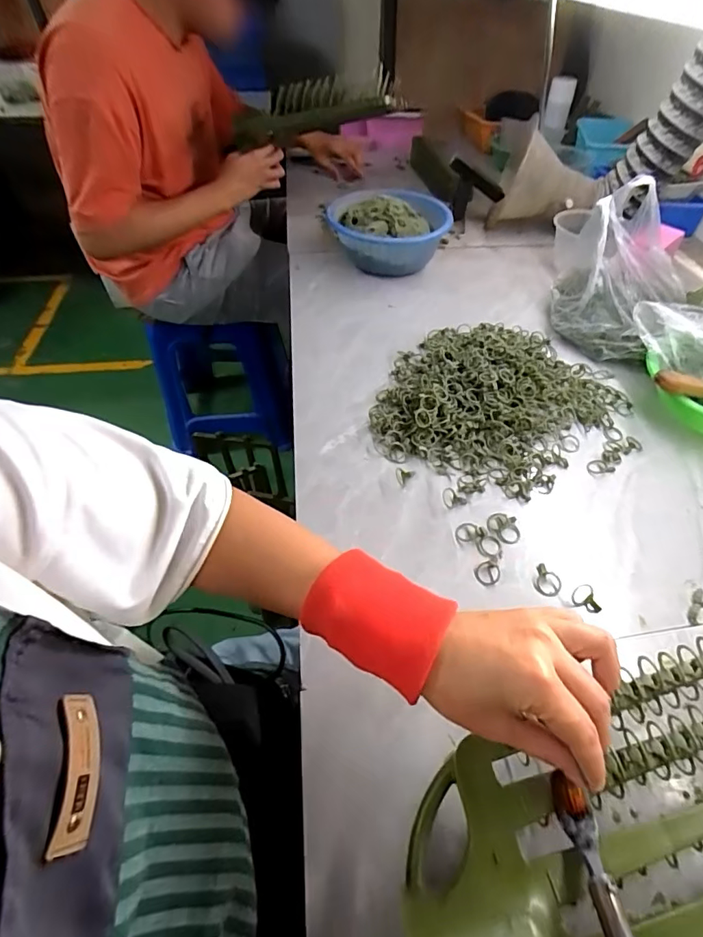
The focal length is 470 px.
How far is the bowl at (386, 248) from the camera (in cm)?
89.7
